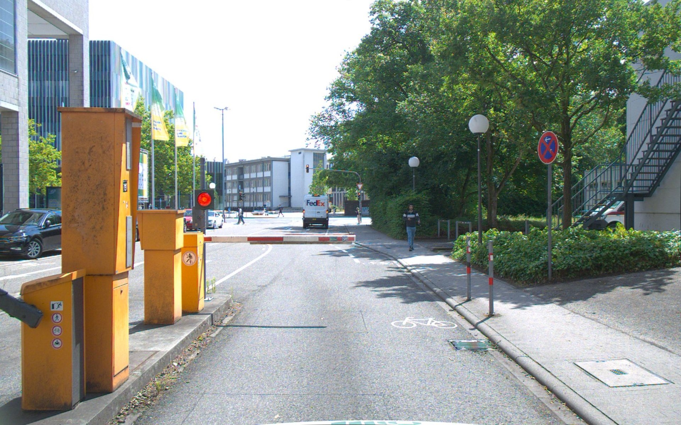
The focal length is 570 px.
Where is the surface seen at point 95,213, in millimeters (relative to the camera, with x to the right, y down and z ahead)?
(-1878, 31, 4303)

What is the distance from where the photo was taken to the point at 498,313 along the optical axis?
26.9 feet

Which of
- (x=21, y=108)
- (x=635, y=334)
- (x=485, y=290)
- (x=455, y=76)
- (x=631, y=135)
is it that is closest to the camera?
(x=635, y=334)

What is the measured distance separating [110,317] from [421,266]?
11.4m

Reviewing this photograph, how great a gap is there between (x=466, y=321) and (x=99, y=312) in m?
5.23

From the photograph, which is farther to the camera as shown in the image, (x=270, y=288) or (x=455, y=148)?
(x=455, y=148)

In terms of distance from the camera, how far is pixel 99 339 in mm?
4333

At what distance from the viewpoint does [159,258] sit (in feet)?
22.6

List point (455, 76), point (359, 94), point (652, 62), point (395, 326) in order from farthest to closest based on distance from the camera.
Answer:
point (359, 94) > point (455, 76) > point (652, 62) > point (395, 326)

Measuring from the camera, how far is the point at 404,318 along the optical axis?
26.8 ft

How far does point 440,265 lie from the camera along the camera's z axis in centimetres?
1524

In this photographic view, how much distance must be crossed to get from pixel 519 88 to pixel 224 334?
37.2 feet

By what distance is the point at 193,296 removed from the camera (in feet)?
25.0

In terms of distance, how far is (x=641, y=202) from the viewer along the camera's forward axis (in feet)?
64.9

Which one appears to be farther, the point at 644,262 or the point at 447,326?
the point at 644,262

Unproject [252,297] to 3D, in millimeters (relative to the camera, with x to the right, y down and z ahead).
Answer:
(-1645, 1471, 10020)

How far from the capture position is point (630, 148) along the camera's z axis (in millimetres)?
18101

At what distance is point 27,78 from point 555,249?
1983cm

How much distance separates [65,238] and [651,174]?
19.3 metres

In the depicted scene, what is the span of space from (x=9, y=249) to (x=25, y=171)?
5.40 metres

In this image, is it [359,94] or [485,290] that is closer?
[485,290]

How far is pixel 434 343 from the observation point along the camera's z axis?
266 inches

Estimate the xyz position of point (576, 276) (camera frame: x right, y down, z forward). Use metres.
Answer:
(4.33, 1.20, 10.77)
